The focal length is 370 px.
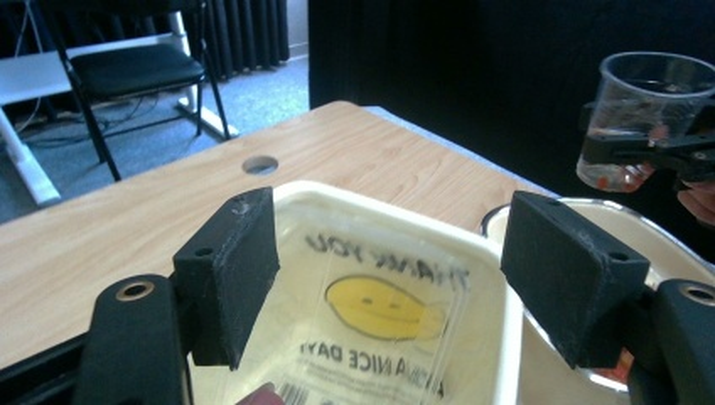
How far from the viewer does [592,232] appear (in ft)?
0.26

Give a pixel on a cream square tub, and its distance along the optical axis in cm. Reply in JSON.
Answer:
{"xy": [397, 216], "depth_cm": 22.8}

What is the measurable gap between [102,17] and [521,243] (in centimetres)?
216.7

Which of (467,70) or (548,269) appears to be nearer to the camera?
(548,269)

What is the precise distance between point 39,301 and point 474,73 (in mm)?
1365

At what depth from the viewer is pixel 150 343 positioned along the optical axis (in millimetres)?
53

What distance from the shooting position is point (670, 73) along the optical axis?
0.28 meters

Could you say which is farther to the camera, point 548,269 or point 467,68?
point 467,68

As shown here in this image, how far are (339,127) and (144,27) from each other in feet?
5.74

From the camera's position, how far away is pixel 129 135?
5.642ft

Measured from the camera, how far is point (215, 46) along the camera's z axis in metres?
2.15

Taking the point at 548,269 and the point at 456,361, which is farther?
the point at 456,361

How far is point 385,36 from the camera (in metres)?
1.52

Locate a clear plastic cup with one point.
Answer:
(645, 118)

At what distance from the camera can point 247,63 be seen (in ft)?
7.75

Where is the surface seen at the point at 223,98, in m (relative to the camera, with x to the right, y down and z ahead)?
(-0.775, -0.602, 2.108)

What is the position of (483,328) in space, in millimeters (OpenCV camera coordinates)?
(72, 72, 211)

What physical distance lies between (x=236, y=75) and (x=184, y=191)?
7.009 ft

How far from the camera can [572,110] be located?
3.798 feet
